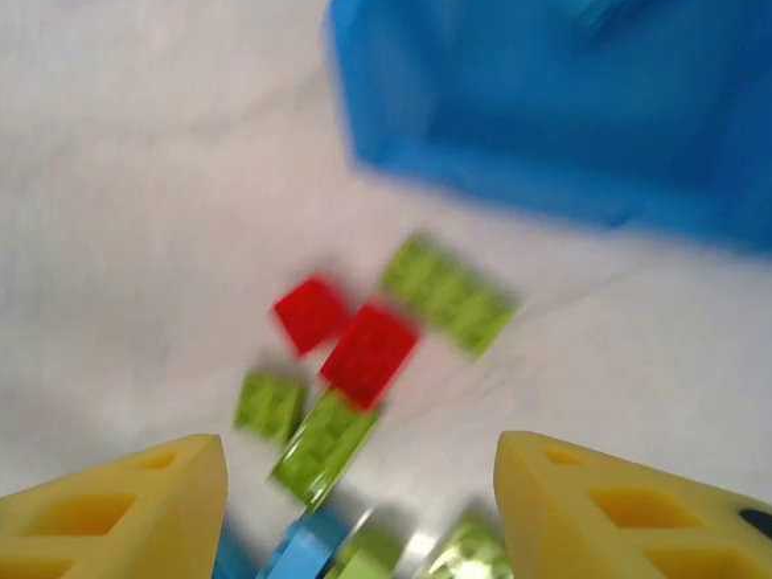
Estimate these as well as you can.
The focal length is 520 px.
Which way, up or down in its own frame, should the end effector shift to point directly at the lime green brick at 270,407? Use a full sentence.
For pointing at the lime green brick at 270,407, the required vertical shift in gripper coordinates is down.

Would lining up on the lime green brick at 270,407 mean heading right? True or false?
false

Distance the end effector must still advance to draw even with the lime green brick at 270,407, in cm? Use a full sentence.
Projected onto the approach axis, the distance from the fingertips to the lime green brick at 270,407 comes to 14.3 centimetres.

